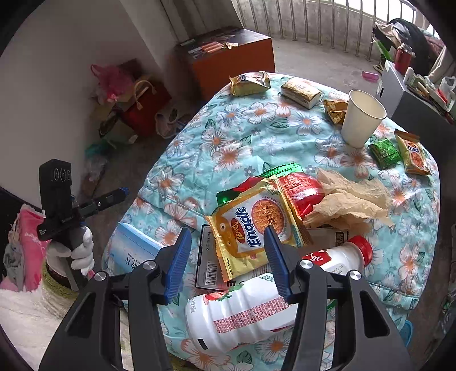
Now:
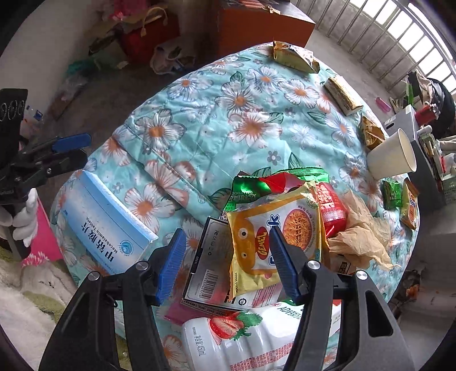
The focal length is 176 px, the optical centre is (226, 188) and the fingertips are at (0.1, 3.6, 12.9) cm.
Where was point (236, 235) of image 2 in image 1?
[219, 230]
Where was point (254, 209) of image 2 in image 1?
[224, 207]
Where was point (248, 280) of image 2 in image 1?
[238, 263]
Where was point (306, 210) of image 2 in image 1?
[270, 198]
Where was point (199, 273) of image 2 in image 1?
[203, 265]
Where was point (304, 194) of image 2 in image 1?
[264, 187]
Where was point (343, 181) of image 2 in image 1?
[321, 165]
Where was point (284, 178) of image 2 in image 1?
[249, 181]
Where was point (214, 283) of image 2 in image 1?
[215, 271]
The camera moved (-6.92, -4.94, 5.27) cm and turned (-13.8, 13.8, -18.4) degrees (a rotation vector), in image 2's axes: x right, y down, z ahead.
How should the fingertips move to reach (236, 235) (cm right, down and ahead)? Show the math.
Same point in image 1: (219, 230)
Lens distortion: small
With the camera's turn undone = (219, 230) rotated by (13.8, -13.8, 18.4) degrees = (170, 177)
Parallax in x = 170 − 236 = -66 px
Pixels from centre = 170 − 226 = -56 px
Depth = (focal length × move right − pixels from centre × move ahead) ÷ parallax = (176 × (-6.92) − (-56) × 5.27) ÷ (-66) = (-1217.92 − (-295.12)) ÷ (-66) = -922.8 ÷ (-66) = 14.0 cm
Right of the camera ≈ 0.8 cm
Down from the camera ≈ 3.9 cm
From the fingertips = (right, down, depth) − fingertips = (0.8, 3.9, 14.0) − (0.1, 3.6, 12.9) = (0.7, 0.3, 1.1) cm
Is that point where the fingertips would close? maybe
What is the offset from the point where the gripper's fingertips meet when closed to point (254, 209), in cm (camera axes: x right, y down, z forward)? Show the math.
Same point in image 1: (224, 207)
Lens distortion: small
With the camera's turn undone = (224, 207) rotated by (13.8, -13.8, 18.4) degrees = (182, 156)
Parallax in x = 182 − 254 = -72 px
Pixels from centre = 182 − 226 = -44 px
Depth = (focal length × move right − pixels from centre × move ahead) ÷ parallax = (176 × (-6.92) − (-44) × 5.27) ÷ (-72) = (-1217.92 − (-231.88)) ÷ (-72) = -986.04 ÷ (-72) = 13.7 cm
Right of the camera = (x − centre x) × depth ÷ focal length = (254 − 226) × 13.7 ÷ 176 = 2.2 cm
Down from the camera = (y − centre y) × depth ÷ focal length = (209 − 188) × 13.7 ÷ 176 = 1.6 cm
From the fingertips = (right, down, depth) − fingertips = (2.2, 1.6, 13.7) − (0.1, 3.6, 12.9) = (2.1, -2.0, 0.8) cm
Is that point where the fingertips would close? maybe
